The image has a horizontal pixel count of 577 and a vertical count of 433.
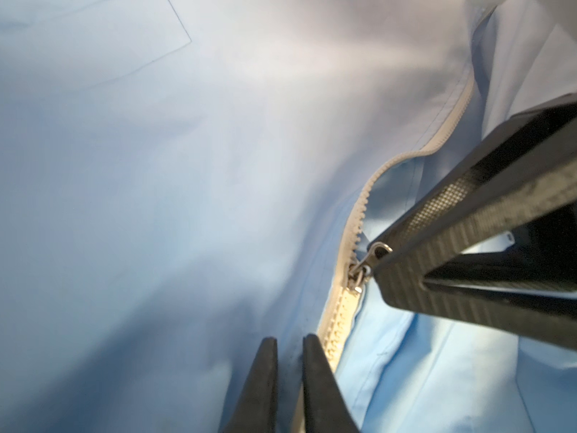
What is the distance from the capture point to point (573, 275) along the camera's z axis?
0.270 ft

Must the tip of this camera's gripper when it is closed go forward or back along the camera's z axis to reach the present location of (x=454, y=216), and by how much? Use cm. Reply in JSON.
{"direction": "back", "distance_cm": 1.8}

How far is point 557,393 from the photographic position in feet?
0.491

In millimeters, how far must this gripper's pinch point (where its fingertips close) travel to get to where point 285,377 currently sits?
10

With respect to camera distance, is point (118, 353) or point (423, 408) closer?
point (118, 353)

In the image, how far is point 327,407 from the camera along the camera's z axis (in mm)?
62

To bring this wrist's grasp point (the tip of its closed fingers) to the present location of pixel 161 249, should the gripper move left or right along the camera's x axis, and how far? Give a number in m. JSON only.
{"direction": "left", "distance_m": 0.052}

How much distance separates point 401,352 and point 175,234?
12.9 centimetres

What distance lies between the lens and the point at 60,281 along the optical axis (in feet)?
0.287

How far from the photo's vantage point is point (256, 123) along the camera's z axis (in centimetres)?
12.8

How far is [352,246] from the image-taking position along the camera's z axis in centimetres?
10.9

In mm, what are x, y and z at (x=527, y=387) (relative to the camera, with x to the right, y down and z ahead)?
(152, 102, 158)

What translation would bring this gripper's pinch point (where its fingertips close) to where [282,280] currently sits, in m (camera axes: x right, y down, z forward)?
(-0.001, -0.020, 0.026)

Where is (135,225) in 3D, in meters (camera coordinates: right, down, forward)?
(-0.063, 0.003, 0.100)

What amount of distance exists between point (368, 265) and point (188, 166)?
0.089 metres

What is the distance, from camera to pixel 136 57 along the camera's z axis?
0.368ft

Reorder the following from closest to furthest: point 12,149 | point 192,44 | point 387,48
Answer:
point 12,149, point 192,44, point 387,48

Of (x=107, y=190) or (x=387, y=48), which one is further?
(x=387, y=48)

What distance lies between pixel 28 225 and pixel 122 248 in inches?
1.18

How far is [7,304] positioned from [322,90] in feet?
0.537

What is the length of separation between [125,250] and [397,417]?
147 millimetres

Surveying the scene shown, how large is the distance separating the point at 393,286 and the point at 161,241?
0.305ft

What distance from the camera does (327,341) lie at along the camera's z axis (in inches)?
3.78

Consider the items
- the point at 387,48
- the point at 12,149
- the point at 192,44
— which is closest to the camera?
the point at 12,149

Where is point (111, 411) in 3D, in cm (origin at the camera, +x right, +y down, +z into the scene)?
(-6.7, 6.9, 9.1)

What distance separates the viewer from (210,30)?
0.126 m

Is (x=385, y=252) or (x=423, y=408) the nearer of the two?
(x=385, y=252)
